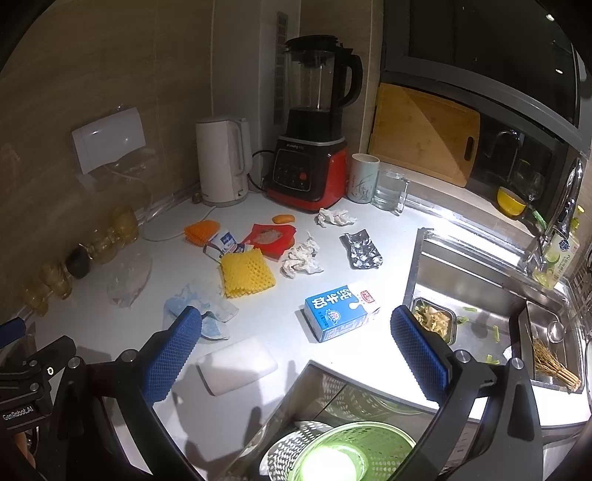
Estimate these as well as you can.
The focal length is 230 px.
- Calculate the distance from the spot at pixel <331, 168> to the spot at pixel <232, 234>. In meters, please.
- 0.297 meters
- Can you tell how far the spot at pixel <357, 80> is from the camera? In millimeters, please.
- 420 millimeters
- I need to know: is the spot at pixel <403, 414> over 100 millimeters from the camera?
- yes
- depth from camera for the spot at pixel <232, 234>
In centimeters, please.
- 52.3 centimeters
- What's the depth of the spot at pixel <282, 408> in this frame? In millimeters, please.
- 250 millimeters
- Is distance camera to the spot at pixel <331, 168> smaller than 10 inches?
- no
